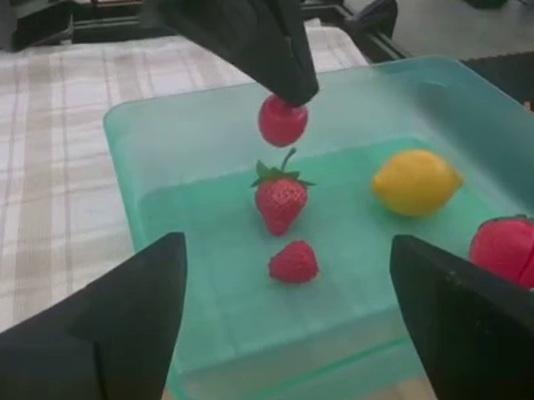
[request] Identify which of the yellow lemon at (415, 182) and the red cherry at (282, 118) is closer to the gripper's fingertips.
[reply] the red cherry
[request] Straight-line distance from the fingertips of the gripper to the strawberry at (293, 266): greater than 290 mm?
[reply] no
